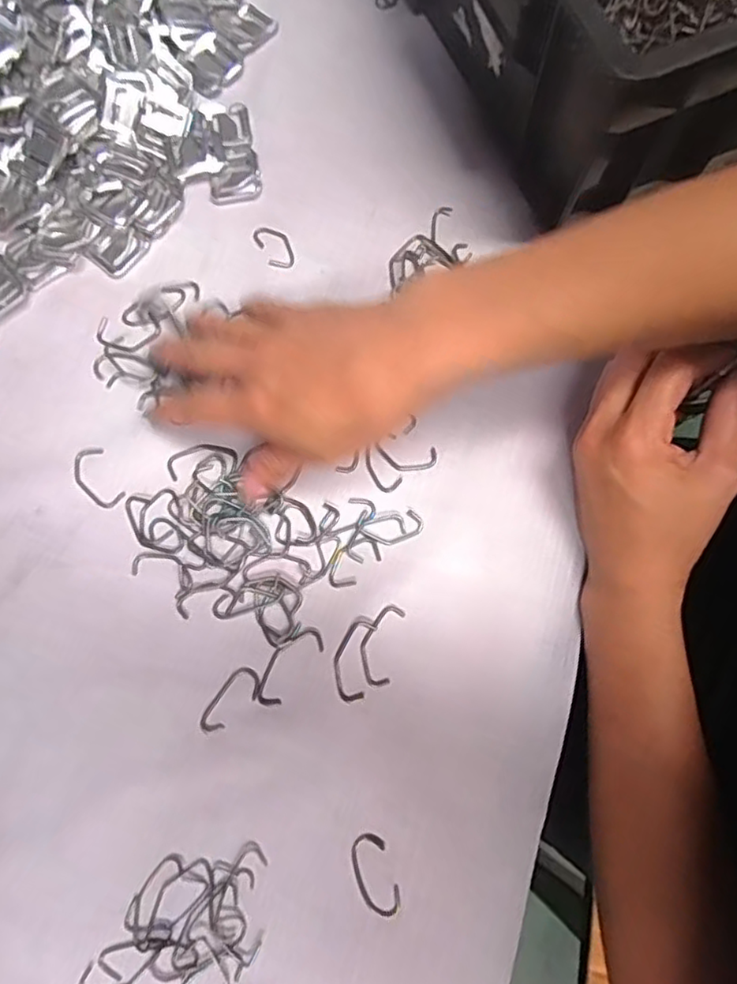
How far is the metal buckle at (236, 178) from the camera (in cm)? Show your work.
Endpoints: (239, 155), (239, 203)
True span ≈ 2.9 cm
Span in the image = 203 - 155 = 48 px
Focal length ≈ 620 px
Depth = focal length * true span / span in the image = 620 * 2.9 / 48 = 37.5 cm
